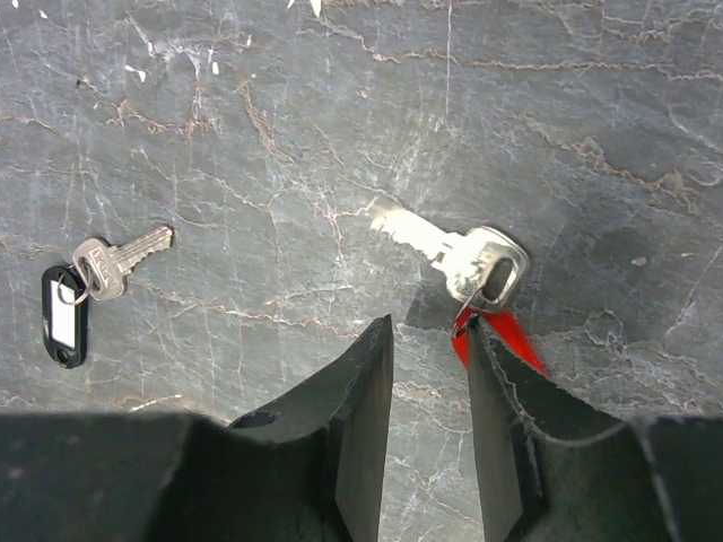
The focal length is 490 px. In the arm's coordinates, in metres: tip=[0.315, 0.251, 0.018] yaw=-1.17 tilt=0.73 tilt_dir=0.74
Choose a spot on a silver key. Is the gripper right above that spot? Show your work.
Silver key: pixel (465, 256)
Where the gripper would land: (437, 319)
Gap right in the image ≈ 0.009 m
Gap up in the image ≈ 0.021 m
Image right, in the arm's axes = (cos(yaw), sin(yaw)) = (cos(-1.17), sin(-1.17)) = (0.390, -0.921)
Image up, in the arm's axes = (-sin(yaw), cos(yaw)) = (0.921, 0.390)
Move = gap right * image right + gap up * image up = 0.009 * (0.390, -0.921) + 0.021 * (0.921, 0.390) = (0.023, 0.000) m
New position = tip + move = (0.315, 0.251) + (0.023, 0.000) = (0.338, 0.251) m
Length of the move = sqrt(0.023^2 + 0.000^2) = 0.023 m
Lined up (within 0.02 m)? 0.023 >= 0.02, so no
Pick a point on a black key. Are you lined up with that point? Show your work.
Black key: pixel (62, 316)
Where the gripper would land: (437, 319)
Gap right in the image ≈ -0.166 m
Gap up in the image ≈ -0.013 m
Image right, in the arm's axes = (cos(yaw), sin(yaw)) = (cos(-1.17), sin(-1.17)) = (0.390, -0.921)
Image up, in the arm's axes = (-sin(yaw), cos(yaw)) = (0.921, 0.390)
Move = gap right * image right + gap up * image up = -0.166 * (0.390, -0.921) + (-0.013) * (0.921, 0.390) = (-0.077, 0.148) m
New position = tip + move = (0.315, 0.251) + (-0.077, 0.148) = (0.238, 0.399) m
Length of the move = sqrt((-0.077)^2 + 0.148^2) = 0.167 m
Lined up (within 0.02 m)? 0.167 >= 0.02, so no
